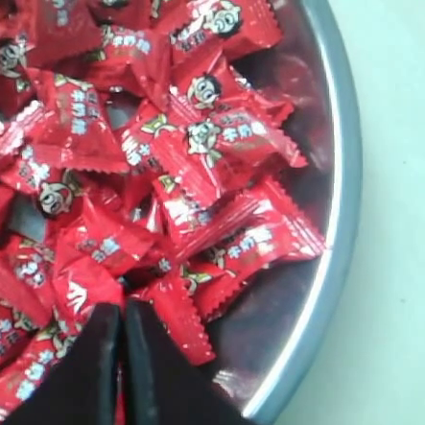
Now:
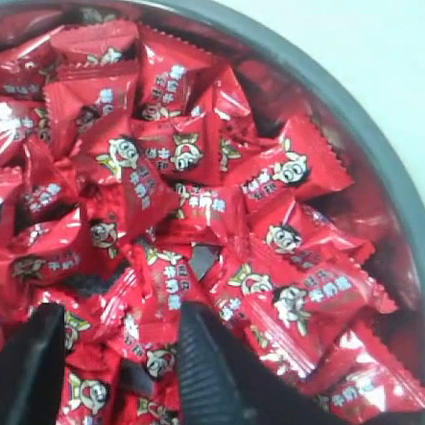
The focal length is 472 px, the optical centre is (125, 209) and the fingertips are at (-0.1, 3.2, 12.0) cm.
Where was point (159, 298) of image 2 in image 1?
[62, 118]
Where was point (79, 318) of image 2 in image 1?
out of view
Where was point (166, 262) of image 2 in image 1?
[76, 87]
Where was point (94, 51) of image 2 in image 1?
out of view
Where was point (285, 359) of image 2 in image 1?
[188, 201]
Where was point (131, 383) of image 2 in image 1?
[21, 227]
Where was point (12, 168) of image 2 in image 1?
out of view
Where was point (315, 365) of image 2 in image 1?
[216, 199]
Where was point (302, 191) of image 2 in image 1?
[231, 43]
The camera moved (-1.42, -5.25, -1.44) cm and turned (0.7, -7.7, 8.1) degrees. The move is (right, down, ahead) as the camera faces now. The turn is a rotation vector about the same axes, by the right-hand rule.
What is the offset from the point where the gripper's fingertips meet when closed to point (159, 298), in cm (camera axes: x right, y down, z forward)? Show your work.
In image 1: (62, 118)
Lens distortion: small
With the camera's turn undone = (62, 118) rotated by (-0.7, 7.7, -8.1) degrees = (114, 130)
Shift in y = 130 - 298 = -168 px
Pixels from centre = 130 - 209 = -79 px
Depth = (focal length × move down - pixels from centre × move ahead) / shift = (472 × (-5.25) - (-79) × (-1.44)) / (-168) = (-2478 - 113.76) / (-168) = -2591.76 / (-168) = 15.4 cm
Right of the camera = (x - centre x) × depth / focal length = (159 - 125) × 15.4 / 472 = 1.1 cm
Down from the camera = (y - centre y) × depth / focal length = (298 - 209) × 15.4 / 472 = 2.9 cm
Offset = (right, down, depth) - fingertips = (1.1, 2.9, 15.4) - (-0.1, 3.2, 12.0) = (1.2, -0.3, 3.4) cm
If I closed now, would that point be between the fingertips? no
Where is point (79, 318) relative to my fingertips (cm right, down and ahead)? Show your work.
In image 1: out of view, so can't triangulate
Estimated depth ≈ 16.2 cm
Right of the camera = (x - centre x) × depth / focal length = (79 - 125) × 16.2 / 472 = -1.6 cm
Down from the camera = (y - centre y) × depth / focal length = (318 - 209) × 16.2 / 472 = 3.7 cm
Offset = (right, down, depth) - fingertips = (-1.6, 3.7, 16.2) - (-0.1, 3.2, 12.0) = (-1.5, 0.5, 4.2) cm
If I closed now, would that point be between the fingertips? no
